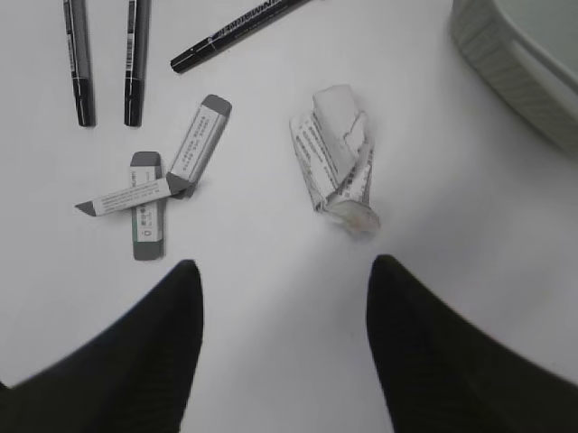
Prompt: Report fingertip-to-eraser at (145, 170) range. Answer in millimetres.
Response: Close to 171 millimeters.

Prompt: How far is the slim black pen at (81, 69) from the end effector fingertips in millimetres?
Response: 215 millimeters away.

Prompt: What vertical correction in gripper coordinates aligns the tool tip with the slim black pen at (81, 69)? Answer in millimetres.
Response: Shift 34 millimeters up.

